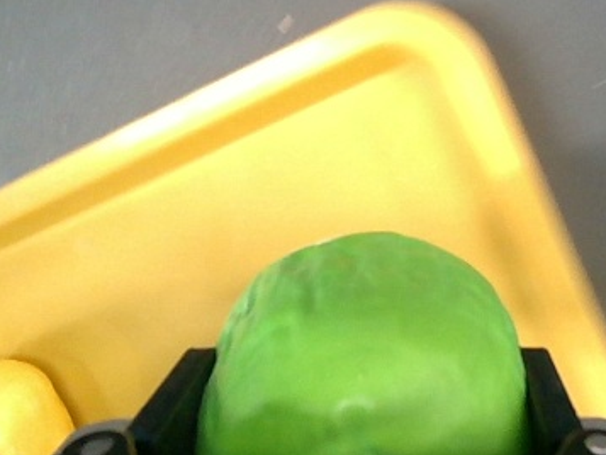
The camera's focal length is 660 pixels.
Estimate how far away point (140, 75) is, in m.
0.297
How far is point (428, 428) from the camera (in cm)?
11.5
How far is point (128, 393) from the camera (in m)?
0.324
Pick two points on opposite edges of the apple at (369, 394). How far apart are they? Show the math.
Actual size ≈ 6.4 cm
Opposite edges: (204, 394), (527, 394)
Apparent size = 527 − 204 = 323 px
